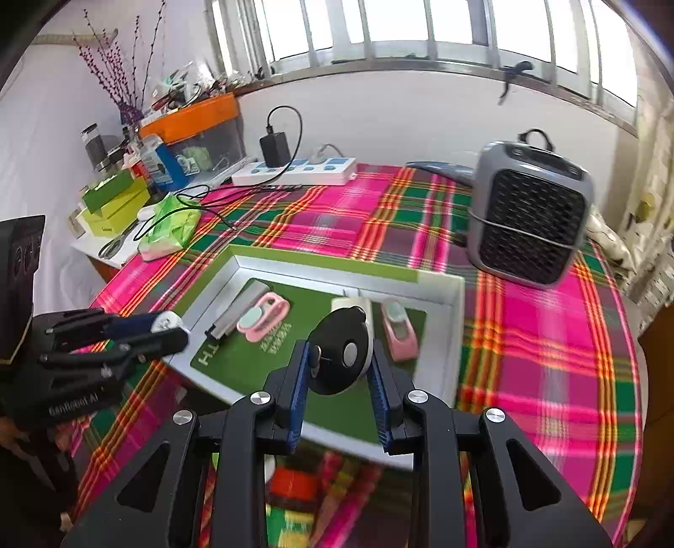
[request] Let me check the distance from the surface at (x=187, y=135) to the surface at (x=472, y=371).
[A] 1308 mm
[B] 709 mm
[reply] [B]
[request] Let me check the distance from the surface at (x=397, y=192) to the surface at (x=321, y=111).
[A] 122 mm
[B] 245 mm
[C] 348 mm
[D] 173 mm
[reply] [C]
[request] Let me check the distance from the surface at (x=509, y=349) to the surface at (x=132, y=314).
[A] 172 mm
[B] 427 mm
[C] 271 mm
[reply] [B]
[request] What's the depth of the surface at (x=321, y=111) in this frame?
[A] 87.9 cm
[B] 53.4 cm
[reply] [B]
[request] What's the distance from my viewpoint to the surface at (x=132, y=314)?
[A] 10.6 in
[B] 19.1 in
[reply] [A]
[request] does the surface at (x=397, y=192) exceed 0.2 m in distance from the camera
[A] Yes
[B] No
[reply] [A]
